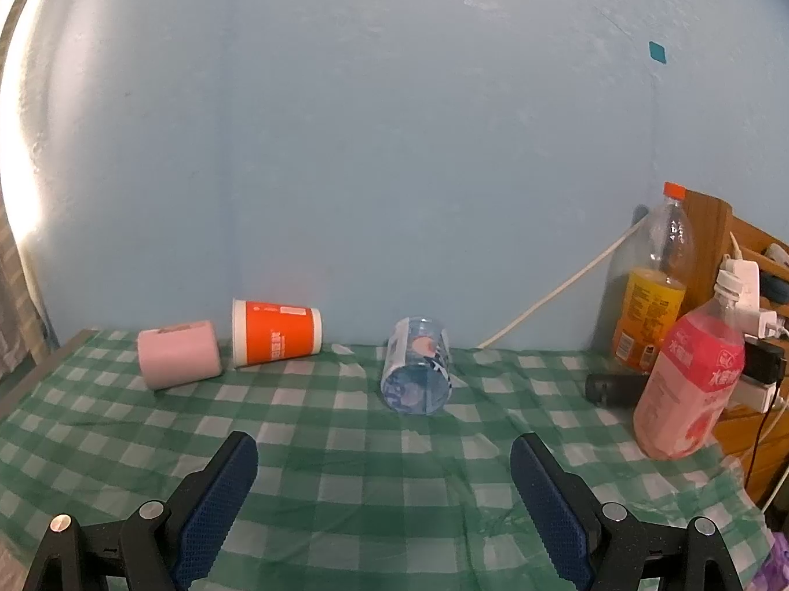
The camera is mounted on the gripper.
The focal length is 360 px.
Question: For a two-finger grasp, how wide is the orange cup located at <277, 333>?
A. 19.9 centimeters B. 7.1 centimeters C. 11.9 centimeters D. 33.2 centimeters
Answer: B.

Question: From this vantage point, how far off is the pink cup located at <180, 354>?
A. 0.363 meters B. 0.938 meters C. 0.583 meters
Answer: A.

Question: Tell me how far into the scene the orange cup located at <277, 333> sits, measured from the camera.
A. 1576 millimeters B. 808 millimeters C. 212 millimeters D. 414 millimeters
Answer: D.

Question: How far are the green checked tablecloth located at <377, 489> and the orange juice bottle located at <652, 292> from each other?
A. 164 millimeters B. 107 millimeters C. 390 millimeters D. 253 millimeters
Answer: C.

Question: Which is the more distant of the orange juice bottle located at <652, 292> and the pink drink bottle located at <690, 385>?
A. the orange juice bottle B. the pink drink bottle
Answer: A.

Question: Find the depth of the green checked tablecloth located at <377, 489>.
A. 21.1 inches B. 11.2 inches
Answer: B.

